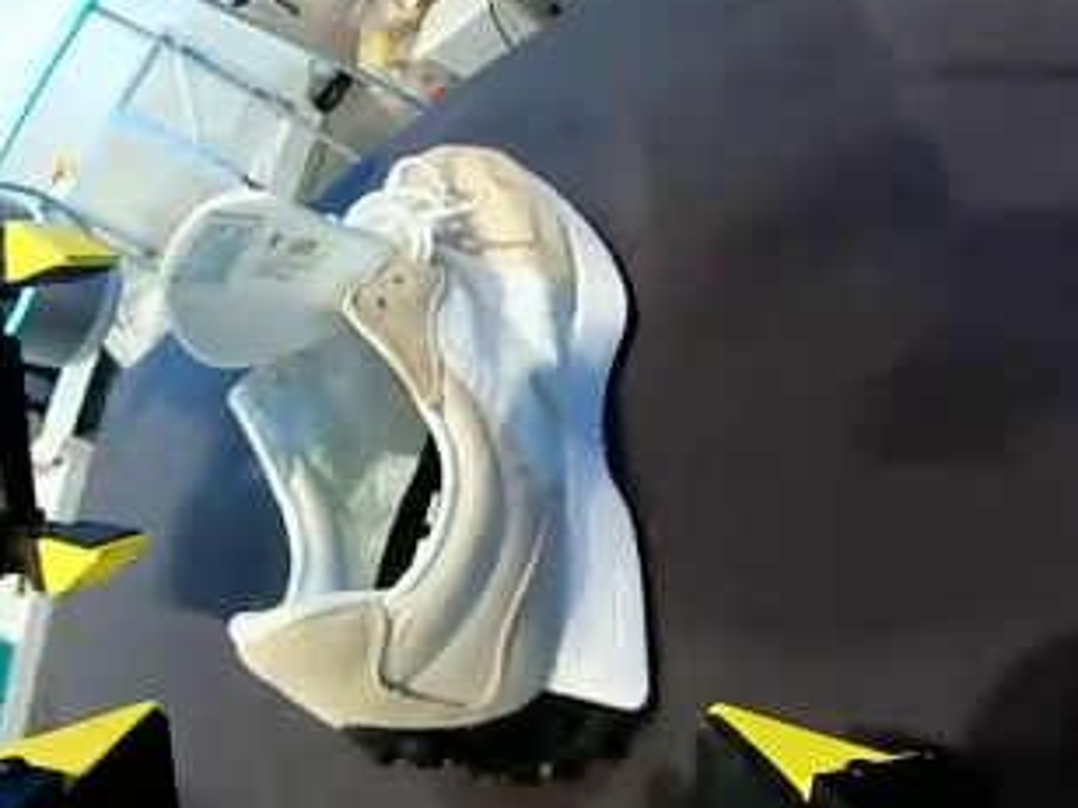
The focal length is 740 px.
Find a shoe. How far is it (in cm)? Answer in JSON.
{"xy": [456, 624], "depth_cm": 19.5}
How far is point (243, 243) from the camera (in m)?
0.23
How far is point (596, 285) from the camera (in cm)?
28.3
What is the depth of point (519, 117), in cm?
41.9
